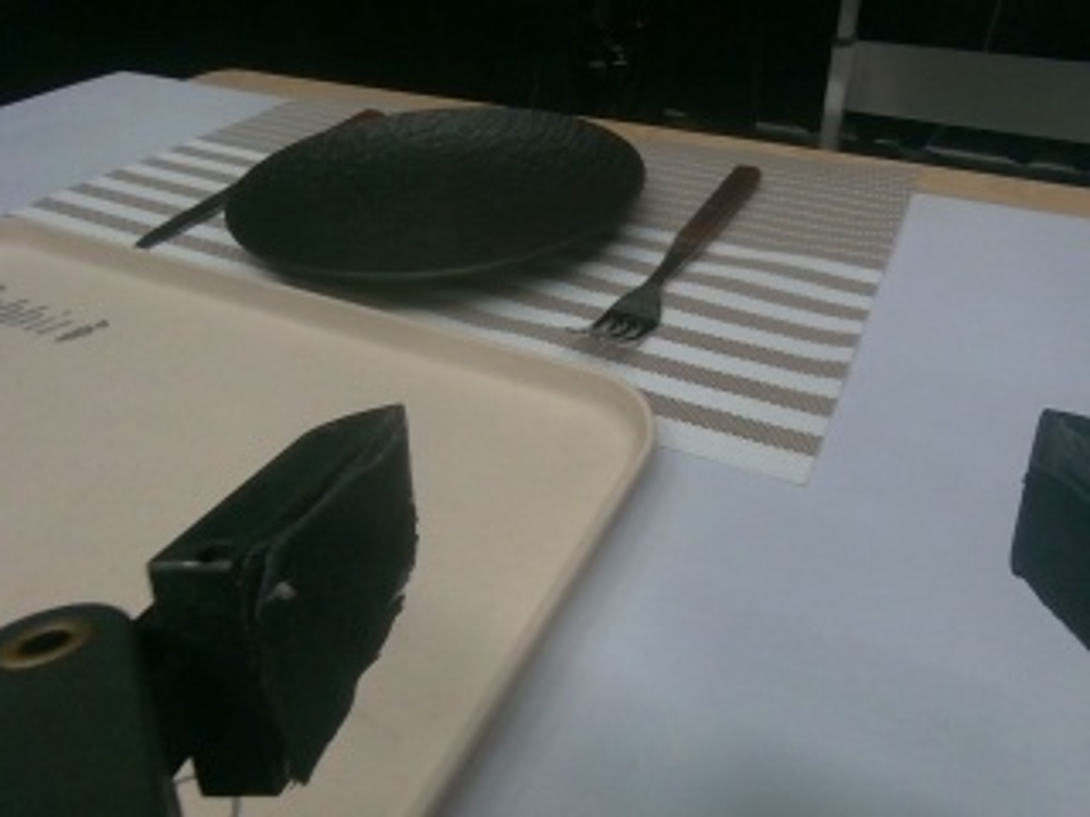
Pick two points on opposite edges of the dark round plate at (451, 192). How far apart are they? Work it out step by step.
True span ≈ 20.3 cm
Edges: (226, 216), (642, 170)
Apparent span = sqrt((642 - 226)^2 + (216 - 170)^2) = 419 px
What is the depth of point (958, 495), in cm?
23.6
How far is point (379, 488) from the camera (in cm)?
8.0
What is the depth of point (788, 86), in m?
2.09
